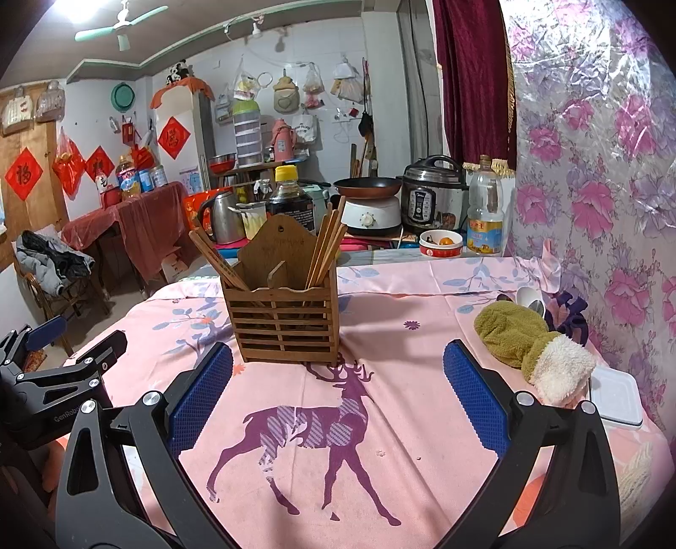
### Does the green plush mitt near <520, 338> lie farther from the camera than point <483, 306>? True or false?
false

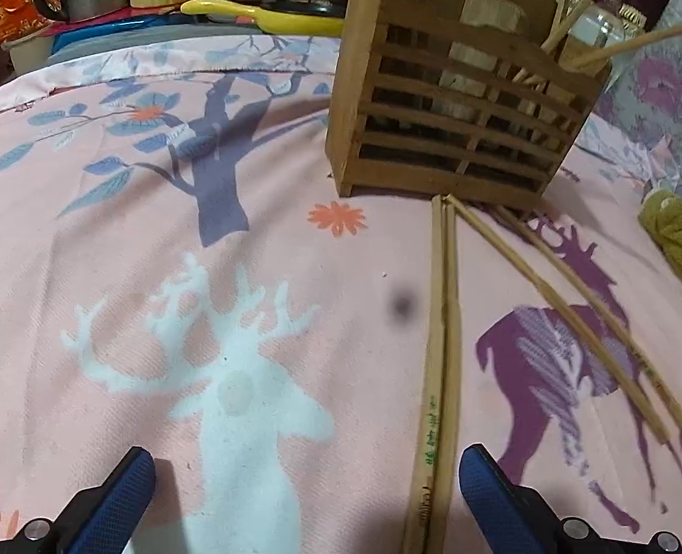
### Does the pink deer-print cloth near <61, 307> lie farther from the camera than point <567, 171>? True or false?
false

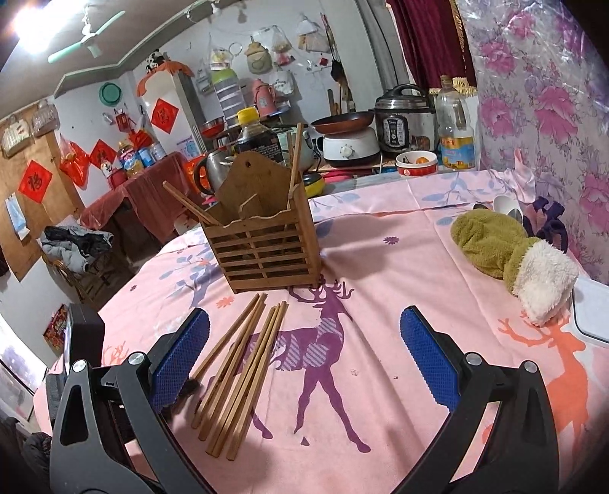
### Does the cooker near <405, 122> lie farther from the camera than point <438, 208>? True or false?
true

